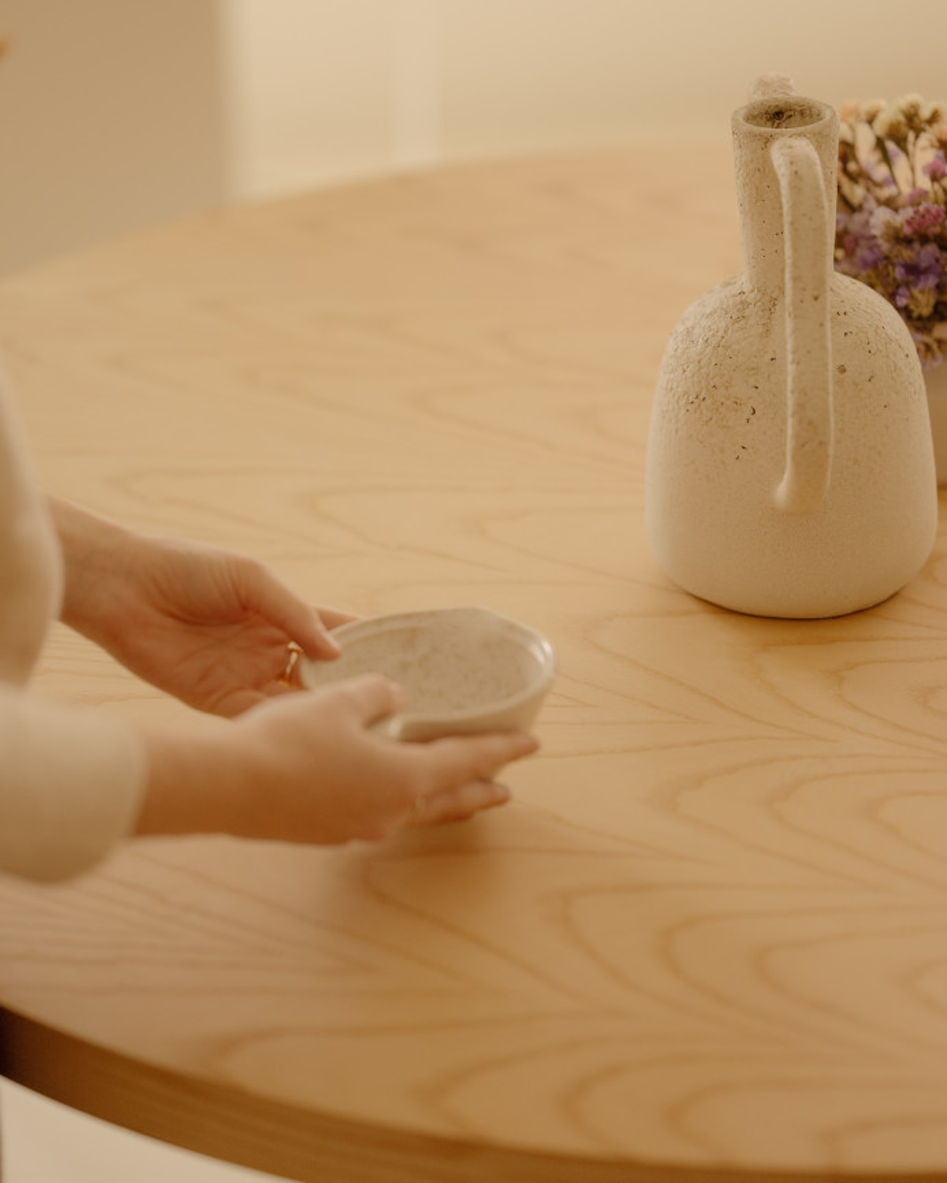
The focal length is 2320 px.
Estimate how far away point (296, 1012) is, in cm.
93.2
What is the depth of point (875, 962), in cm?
95.0
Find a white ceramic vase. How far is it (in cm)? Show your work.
Pixel: (790, 404)
Endpoints: (777, 80), (798, 617)
Size in the image = sqrt((798 - 777)^2 + (617 - 80)^2) = 537 px
True size: about 26.2 cm
Distance from the camera = focal length * true size / size in the image = 2320 * 26.2 / 537 = 113.2 cm
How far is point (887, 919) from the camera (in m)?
0.972
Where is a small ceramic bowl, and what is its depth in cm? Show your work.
Pixel: (446, 670)
Endpoints: (301, 659), (550, 681)
Size in the image = sqrt((550 - 301)^2 + (681 - 659)^2) = 250 px
True size: about 11.4 cm
Distance from the camera = focal length * true size / size in the image = 2320 * 11.4 / 250 = 105.8 cm
